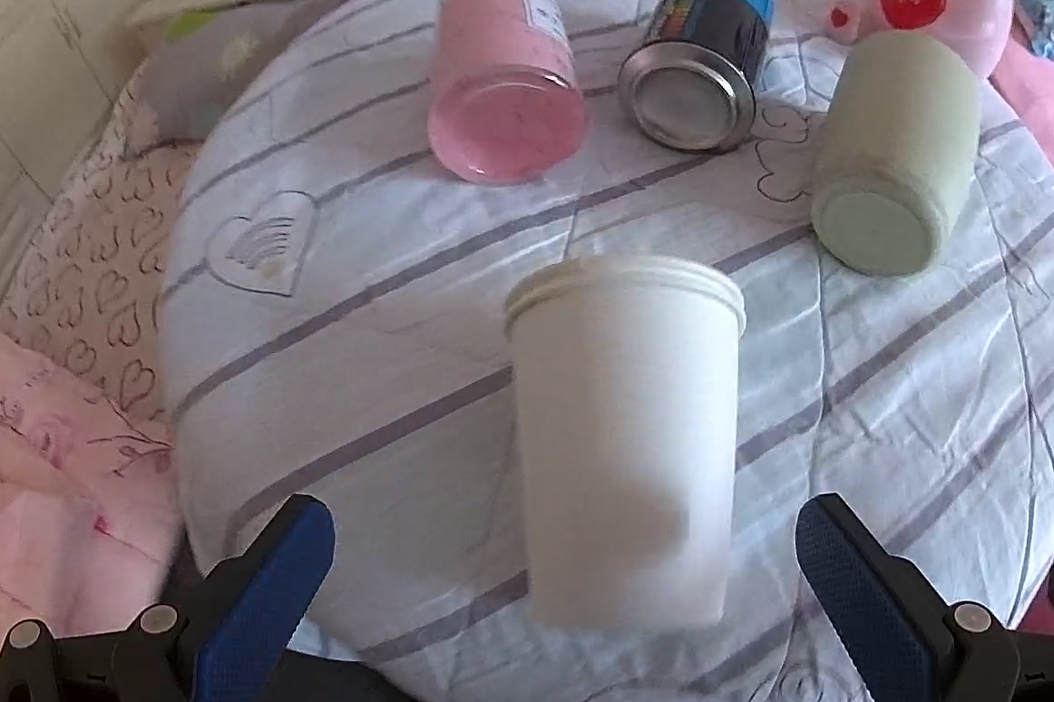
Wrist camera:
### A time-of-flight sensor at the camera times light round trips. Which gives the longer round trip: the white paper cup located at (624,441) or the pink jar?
the pink jar

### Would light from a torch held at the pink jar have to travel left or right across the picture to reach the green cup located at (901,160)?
right

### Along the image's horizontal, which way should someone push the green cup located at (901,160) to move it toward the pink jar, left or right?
left

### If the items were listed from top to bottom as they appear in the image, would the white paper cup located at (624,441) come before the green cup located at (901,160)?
no

